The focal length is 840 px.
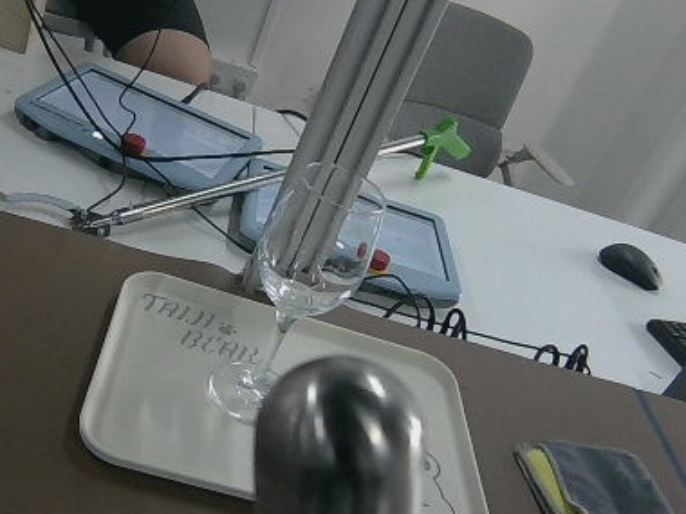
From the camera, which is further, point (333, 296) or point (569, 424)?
point (569, 424)

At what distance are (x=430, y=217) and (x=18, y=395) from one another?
30.88 inches

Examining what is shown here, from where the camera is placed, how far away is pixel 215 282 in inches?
29.79

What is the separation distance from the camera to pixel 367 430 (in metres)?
0.103

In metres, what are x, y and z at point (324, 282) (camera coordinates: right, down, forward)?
(-0.013, 0.017, 0.575)

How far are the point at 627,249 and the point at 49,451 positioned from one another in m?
1.131

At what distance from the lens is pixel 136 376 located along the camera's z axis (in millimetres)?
619

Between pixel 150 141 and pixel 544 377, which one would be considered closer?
pixel 544 377

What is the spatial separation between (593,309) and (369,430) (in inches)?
48.25

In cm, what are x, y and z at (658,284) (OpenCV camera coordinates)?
(51.4, 4.5, 142.3)

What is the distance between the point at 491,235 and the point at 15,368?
91.4 cm

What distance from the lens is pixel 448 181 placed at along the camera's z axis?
1478mm

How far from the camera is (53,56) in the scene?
1.208 meters

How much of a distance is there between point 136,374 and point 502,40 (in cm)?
177.1

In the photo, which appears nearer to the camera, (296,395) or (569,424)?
(296,395)

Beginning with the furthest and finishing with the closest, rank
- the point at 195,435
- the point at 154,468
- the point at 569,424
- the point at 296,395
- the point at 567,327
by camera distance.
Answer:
the point at 567,327 → the point at 569,424 → the point at 195,435 → the point at 154,468 → the point at 296,395

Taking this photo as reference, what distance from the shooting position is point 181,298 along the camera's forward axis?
2.362 ft

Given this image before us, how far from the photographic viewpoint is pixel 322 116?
2.218ft

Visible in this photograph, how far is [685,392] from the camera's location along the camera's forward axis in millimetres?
1072

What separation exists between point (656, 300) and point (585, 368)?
19.20 inches

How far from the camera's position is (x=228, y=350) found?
2.252 ft

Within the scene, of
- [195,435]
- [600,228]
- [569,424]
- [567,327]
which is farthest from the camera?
[600,228]

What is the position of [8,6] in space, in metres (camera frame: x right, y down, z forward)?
(-0.502, -0.377, 1.231)
